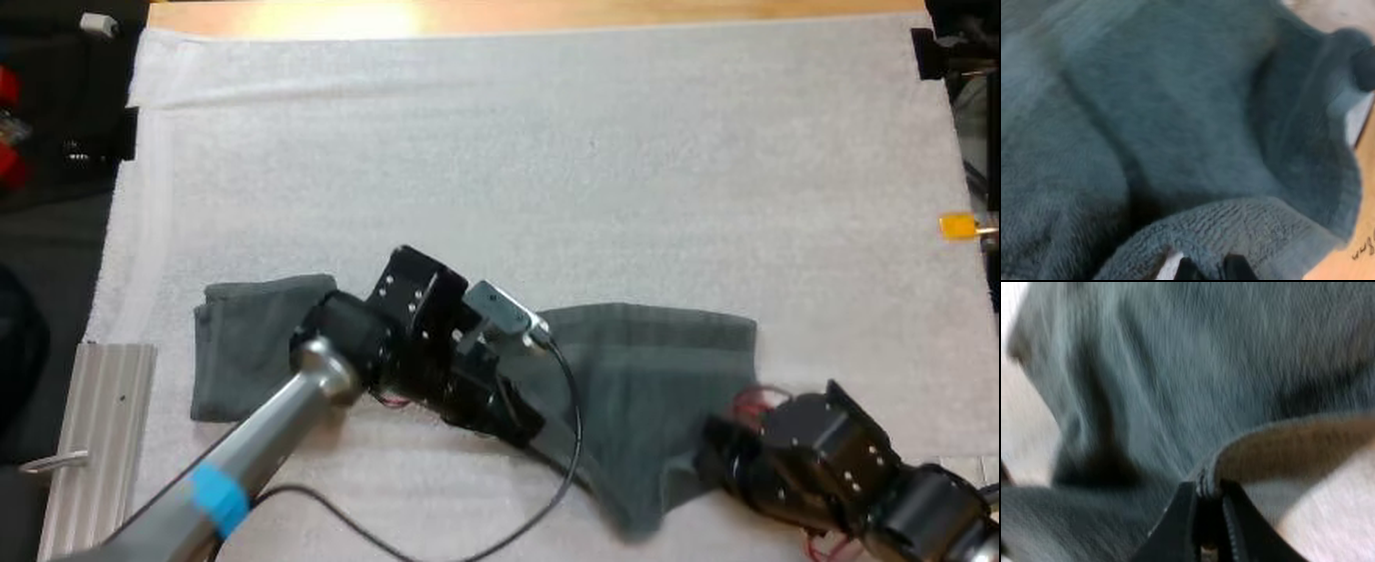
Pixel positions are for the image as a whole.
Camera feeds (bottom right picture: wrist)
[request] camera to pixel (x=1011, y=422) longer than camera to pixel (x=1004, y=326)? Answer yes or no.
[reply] yes
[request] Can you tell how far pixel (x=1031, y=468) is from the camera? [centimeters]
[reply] Somewhere near 39.0 centimetres.
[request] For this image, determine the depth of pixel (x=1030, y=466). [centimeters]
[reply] It's 39.0 centimetres away.
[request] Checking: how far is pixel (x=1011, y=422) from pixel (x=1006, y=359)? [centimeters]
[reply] 7.4 centimetres or so.
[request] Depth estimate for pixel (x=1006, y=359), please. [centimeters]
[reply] 34.4 centimetres.
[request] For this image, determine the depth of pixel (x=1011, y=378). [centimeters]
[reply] It's roughly 35.6 centimetres from the lens.
